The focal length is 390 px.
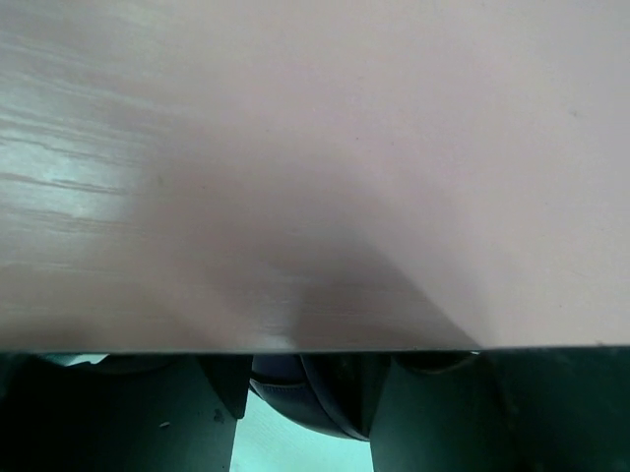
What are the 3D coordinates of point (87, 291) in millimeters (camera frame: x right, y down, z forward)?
(-38, 8, 63)

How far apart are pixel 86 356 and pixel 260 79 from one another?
5.4 cm

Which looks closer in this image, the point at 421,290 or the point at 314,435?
the point at 421,290

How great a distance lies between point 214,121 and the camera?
0.06 meters

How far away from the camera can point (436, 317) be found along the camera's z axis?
0.253 ft

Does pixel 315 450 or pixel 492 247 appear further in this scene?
pixel 315 450

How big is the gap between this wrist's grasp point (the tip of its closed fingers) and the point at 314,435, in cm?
33.5

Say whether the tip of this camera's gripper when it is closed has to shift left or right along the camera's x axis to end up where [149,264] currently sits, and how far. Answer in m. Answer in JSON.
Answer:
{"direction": "left", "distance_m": 0.022}

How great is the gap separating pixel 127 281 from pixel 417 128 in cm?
5.7

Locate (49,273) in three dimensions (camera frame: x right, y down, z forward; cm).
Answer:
(-4.3, 0.5, 6.1)

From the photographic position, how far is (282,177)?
0.216ft

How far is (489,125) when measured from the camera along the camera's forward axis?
0.07 meters

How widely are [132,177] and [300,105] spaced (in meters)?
0.03

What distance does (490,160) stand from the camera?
0.07 m

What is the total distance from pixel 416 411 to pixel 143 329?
0.208ft

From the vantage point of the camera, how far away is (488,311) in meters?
0.08

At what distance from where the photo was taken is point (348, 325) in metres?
0.07

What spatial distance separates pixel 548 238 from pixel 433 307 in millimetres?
29

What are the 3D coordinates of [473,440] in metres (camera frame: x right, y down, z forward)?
(0.026, 0.033, 0.064)

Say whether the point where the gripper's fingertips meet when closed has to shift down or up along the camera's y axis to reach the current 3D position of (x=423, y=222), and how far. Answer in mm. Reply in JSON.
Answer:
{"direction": "up", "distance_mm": 20}

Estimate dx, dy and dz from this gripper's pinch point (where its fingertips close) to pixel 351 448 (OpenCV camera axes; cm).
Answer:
(4.5, 22.1, 28.7)

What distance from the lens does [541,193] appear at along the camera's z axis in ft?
0.25

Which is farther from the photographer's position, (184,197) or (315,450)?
(315,450)

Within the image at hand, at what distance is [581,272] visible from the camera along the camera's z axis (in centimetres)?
8.2
